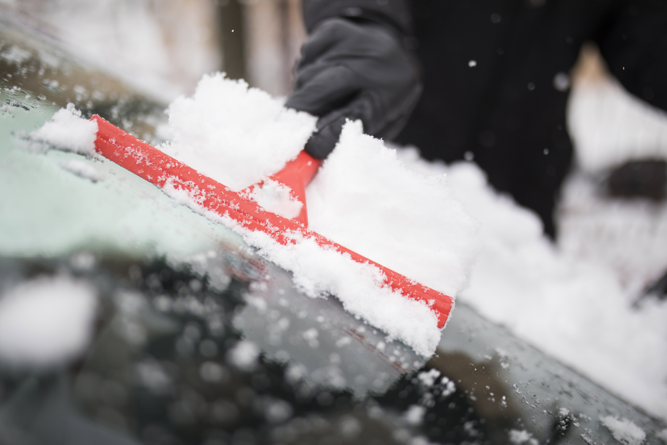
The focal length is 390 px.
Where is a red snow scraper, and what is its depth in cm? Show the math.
Position in the image: (243, 205)
Opposite edges: (99, 133), (451, 299)
Size in the image = √((451 - 99)² + (299 - 133)²) = 389 px
Real size ≈ 20.7 cm
Depth = focal length × real size / size in the image = 390 × 20.7 / 389 = 20.8 cm
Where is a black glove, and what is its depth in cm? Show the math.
Position in the image: (355, 81)
Opposite edges: (305, 145), (401, 45)
Size in the image = √((401 - 305)² + (145 - 45)²) = 139 px
Real size ≈ 11.8 cm
Depth = focal length × real size / size in the image = 390 × 11.8 / 139 = 33.1 cm
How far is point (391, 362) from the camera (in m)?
0.187
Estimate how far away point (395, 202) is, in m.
0.223
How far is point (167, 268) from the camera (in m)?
0.170
